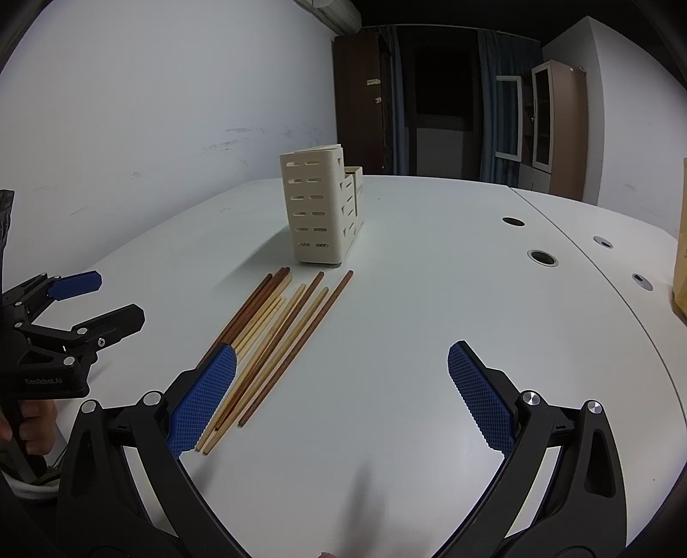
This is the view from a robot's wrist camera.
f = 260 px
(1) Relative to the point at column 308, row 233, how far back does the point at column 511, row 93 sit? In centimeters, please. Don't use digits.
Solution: One hundred seventy-four centimetres
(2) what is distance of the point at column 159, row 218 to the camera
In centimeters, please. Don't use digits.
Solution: Seventy-nine centimetres
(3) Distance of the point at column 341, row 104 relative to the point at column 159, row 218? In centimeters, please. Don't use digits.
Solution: Two hundred seven centimetres
